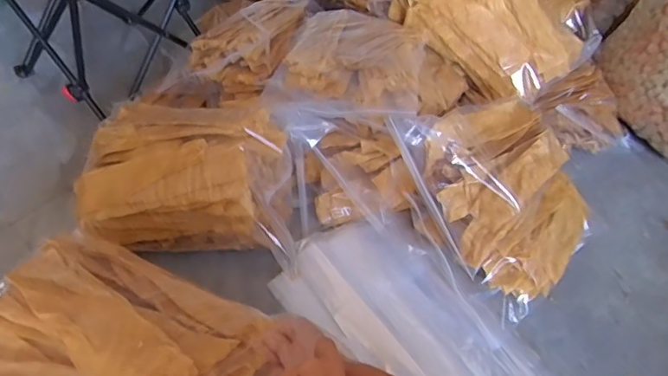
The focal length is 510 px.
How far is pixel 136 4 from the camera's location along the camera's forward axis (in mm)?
1756

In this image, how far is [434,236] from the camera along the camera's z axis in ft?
3.227

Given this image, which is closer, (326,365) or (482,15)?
(326,365)

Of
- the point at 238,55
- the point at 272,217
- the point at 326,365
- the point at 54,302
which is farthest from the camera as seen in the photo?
the point at 238,55

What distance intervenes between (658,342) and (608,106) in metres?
0.584

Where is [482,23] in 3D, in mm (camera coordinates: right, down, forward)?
(348, -384, 1184)

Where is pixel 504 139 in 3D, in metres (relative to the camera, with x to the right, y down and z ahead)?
(0.354, -0.100, 1.048)

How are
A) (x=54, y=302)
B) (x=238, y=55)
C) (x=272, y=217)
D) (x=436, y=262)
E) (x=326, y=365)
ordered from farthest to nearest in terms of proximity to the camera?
(x=238, y=55), (x=436, y=262), (x=272, y=217), (x=54, y=302), (x=326, y=365)

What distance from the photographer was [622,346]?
0.915 m

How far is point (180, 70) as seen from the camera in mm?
1195

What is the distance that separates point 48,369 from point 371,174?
0.666 m

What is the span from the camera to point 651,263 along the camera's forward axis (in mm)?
1057

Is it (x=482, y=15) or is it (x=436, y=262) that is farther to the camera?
(x=482, y=15)

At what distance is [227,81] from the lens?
1138mm

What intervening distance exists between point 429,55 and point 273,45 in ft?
1.289

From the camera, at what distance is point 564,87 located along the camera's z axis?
127.2cm

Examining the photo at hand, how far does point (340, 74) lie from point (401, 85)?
0.128 meters

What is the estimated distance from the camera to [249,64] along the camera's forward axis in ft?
3.716

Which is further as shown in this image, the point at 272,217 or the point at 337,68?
the point at 337,68

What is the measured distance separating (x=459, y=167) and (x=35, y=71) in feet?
3.723

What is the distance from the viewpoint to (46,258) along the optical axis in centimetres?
66.1

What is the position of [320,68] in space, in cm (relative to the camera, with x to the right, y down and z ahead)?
(-2.8, -24.7, 104.2)

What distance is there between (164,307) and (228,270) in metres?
0.361
